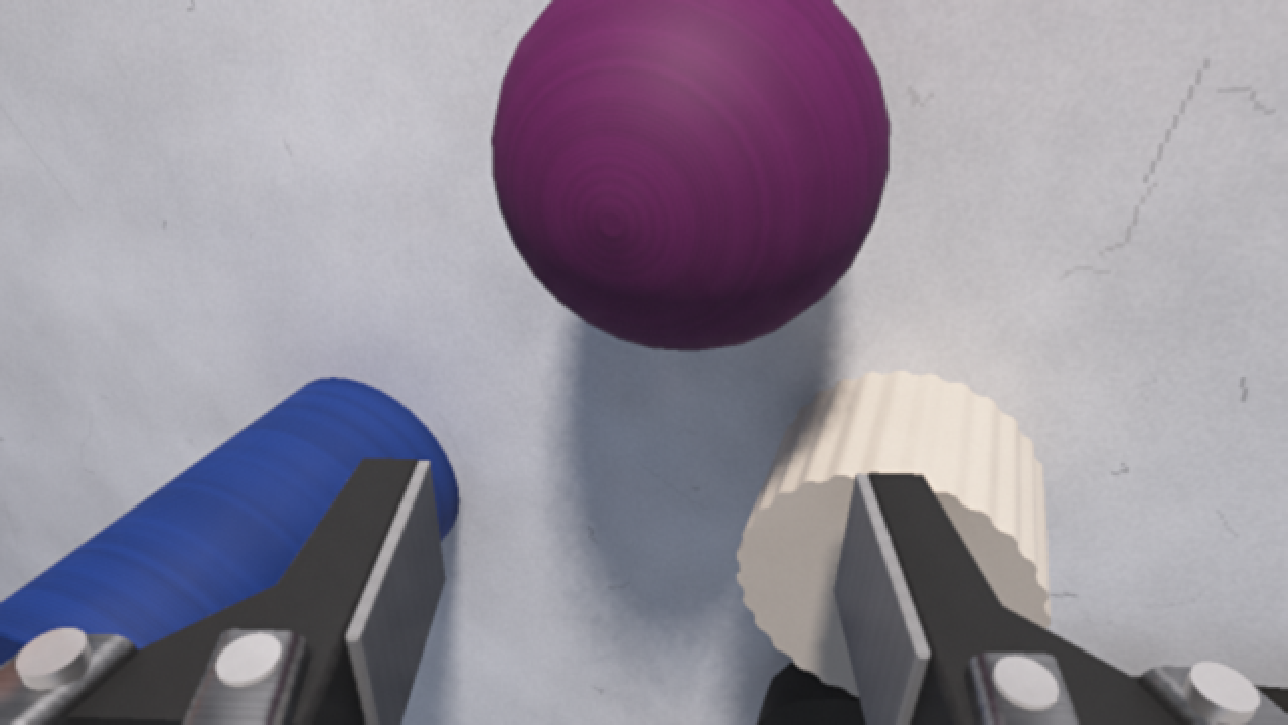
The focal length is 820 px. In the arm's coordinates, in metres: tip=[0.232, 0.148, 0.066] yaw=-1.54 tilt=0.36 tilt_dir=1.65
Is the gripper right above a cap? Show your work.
Cap: at (888, 438)
Going straight down, the gripper lands at: (738, 359)
Offset right in the image ≈ 0.024 m
Offset up in the image ≈ 0.004 m
Image right, in the arm's axes = (cos(yaw), sin(yaw)) = (cos(-1.54), sin(-1.54)) = (0.031, -1.000)
Image up, in the arm's axes = (-sin(yaw), cos(yaw)) = (1.000, 0.031)
Move = offset right · image right + offset up · image up = 0.024 · (0.031, -1.000) + 0.004 · (1.000, 0.031) = (0.005, -0.024) m
New position = tip + move = (0.232, 0.148) + (0.005, -0.024) = (0.237, 0.124) m
Distance to move = √(0.005² + (-0.024)²) = 0.025 m
Lined up (within 0.02 m)? 0.025 ≥ 0.02, so no
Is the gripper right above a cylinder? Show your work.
Cylinder: at (226, 520)
Going straight down, the gripper lands at: (738, 359)
Offset right in the image ≈ -0.069 m
Offset up in the image ≈ -0.024 m
Image right, in the arm's axes = (cos(yaw), sin(yaw)) = (cos(-1.54), sin(-1.54)) = (0.031, -1.000)
Image up, in the arm's axes = (-sin(yaw), cos(yaw)) = (1.000, 0.031)
Move = offset right · image right + offset up · image up = -0.069 · (0.031, -1.000) + (-0.024) · (1.000, 0.031) = (-0.026, 0.068) m
New position = tip + move = (0.232, 0.148) + (-0.026, 0.068) = (0.206, 0.216) m
Distance to move = √((-0.026)² + 0.068²) = 0.073 m
Lined up (within 0.02 m)? 0.073 ≥ 0.02, so no
